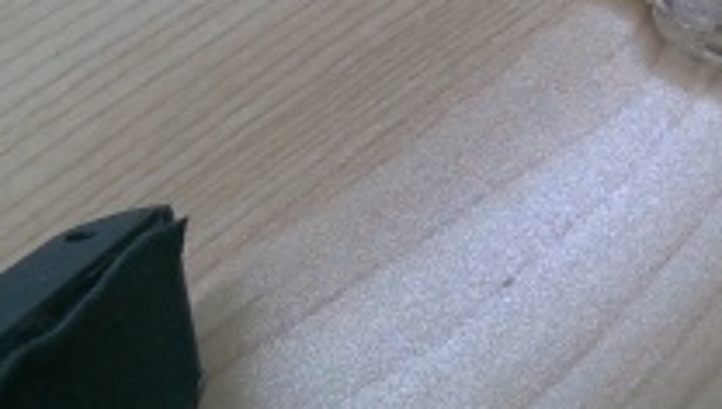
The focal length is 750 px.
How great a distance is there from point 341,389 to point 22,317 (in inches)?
1.59

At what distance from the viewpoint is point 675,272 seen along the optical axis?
9.5 cm

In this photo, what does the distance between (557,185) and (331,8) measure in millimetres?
47

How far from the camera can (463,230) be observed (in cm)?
10.2

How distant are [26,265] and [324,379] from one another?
37mm

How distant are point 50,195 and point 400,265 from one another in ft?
0.166

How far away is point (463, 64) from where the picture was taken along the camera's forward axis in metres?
0.115

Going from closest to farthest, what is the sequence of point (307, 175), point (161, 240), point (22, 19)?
point (161, 240) → point (307, 175) → point (22, 19)

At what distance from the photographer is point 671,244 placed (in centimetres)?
9.7

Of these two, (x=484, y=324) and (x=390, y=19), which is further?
(x=390, y=19)

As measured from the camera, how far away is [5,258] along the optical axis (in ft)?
0.366

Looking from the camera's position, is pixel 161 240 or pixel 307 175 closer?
pixel 161 240

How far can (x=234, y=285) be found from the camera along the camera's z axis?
0.342ft

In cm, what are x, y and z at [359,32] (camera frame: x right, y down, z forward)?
(0.0, -2.7, 12.1)

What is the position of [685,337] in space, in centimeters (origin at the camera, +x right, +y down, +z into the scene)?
(4.2, 1.7, 9.0)

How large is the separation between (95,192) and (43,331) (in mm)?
49

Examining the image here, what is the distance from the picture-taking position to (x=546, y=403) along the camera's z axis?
3.54 inches

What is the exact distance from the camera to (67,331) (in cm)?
6.8

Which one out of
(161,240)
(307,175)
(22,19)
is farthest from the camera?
(22,19)

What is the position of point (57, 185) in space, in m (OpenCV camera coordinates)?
(-0.041, -0.002, 0.116)

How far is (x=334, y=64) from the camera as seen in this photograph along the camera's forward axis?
0.118 metres

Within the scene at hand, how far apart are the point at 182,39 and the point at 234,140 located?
0.069ft

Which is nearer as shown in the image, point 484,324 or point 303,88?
point 484,324
